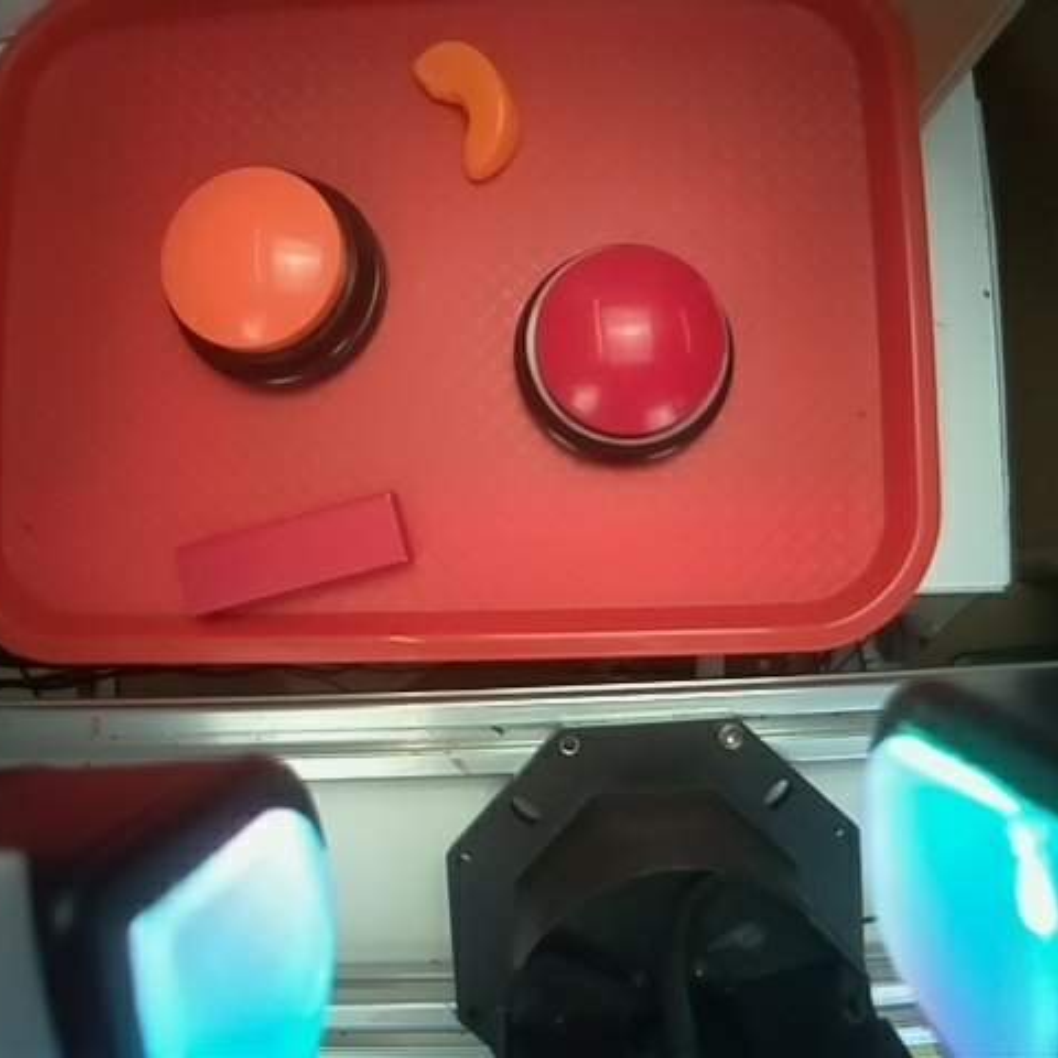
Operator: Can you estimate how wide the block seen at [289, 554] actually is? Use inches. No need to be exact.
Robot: 1
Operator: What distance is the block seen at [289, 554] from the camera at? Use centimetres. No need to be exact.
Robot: 28
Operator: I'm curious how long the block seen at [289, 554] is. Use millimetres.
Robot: 90
